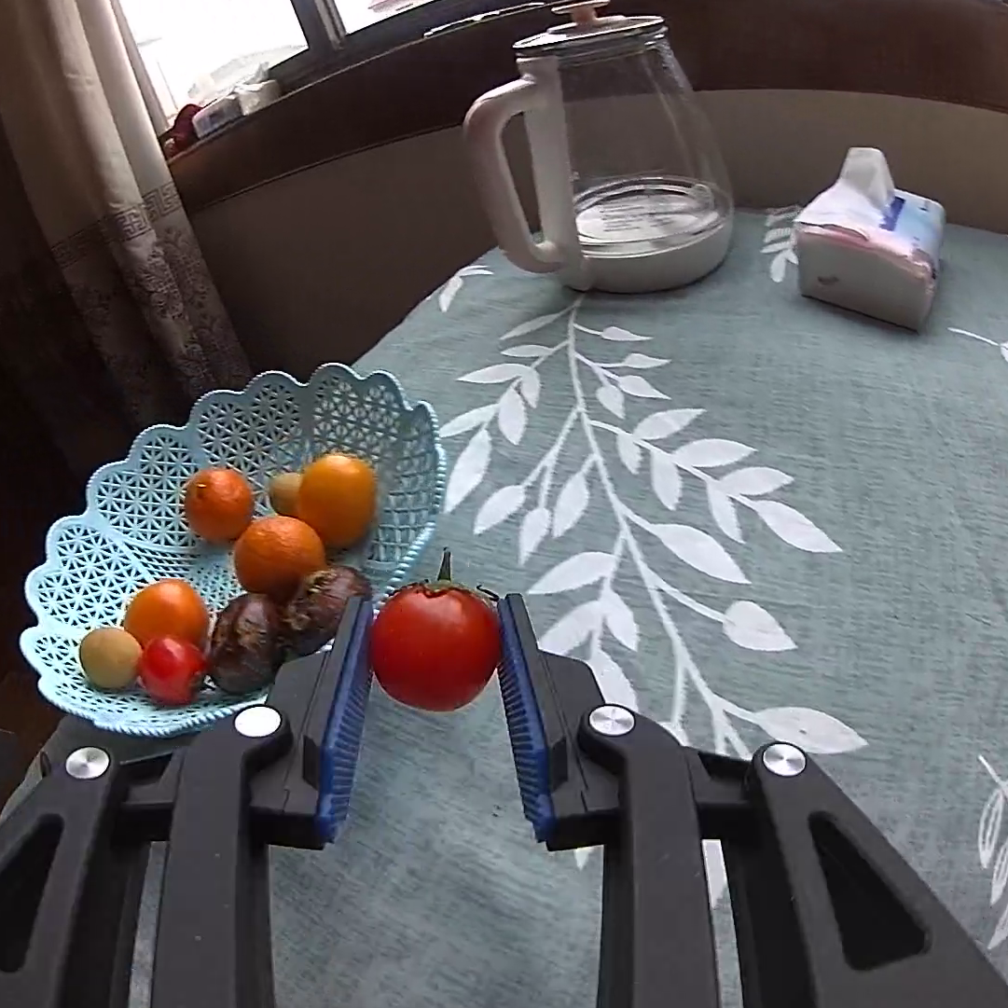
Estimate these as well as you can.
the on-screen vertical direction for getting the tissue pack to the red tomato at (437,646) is down
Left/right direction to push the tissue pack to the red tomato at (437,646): left.
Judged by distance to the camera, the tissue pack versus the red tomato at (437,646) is farther.
